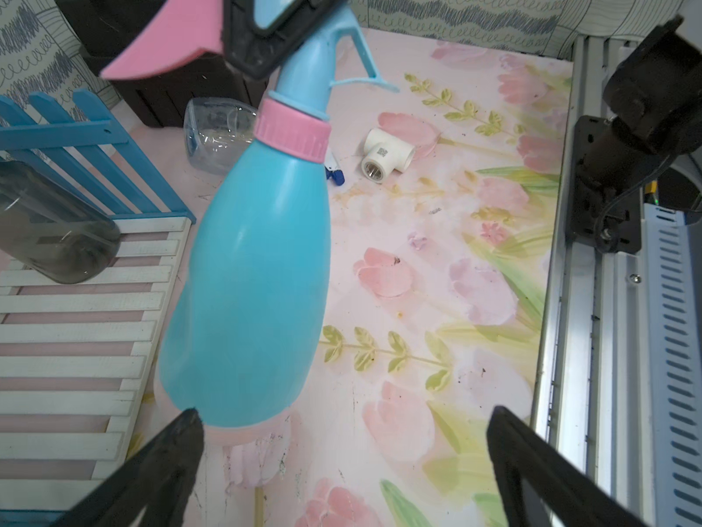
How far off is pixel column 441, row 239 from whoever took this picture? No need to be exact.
354 mm
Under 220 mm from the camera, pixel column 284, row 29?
yes
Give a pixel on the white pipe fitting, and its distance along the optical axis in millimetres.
column 385, row 153, 369 mm
